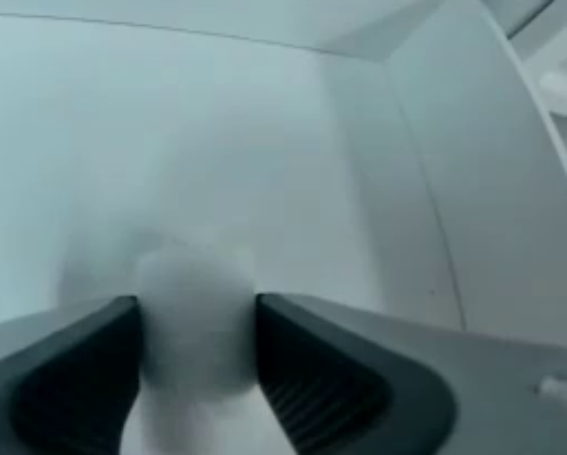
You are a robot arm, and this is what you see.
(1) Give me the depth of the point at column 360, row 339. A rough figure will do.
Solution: The camera is 3 in from the point at column 360, row 339.
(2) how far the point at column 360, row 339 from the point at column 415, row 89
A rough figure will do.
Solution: My estimate is 7 in.
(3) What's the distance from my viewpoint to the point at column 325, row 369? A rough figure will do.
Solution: About 4 in from the camera.
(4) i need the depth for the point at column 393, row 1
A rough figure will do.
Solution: Somewhere near 6 in.
